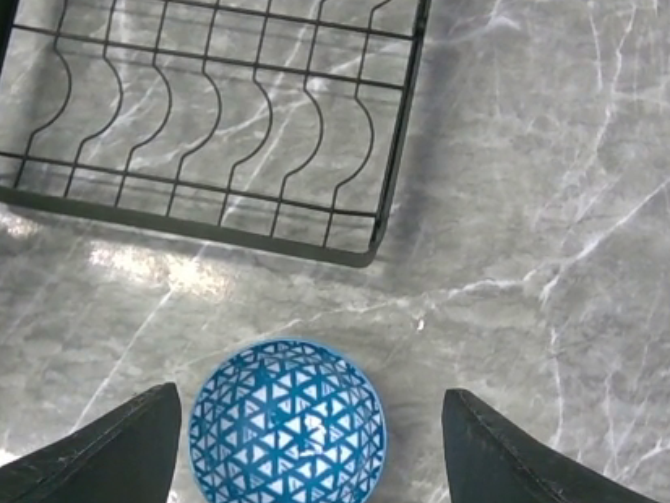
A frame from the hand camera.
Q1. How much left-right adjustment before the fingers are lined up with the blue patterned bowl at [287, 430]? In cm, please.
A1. Left 2.4 centimeters.

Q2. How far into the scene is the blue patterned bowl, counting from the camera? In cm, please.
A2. 42.5 centimeters.

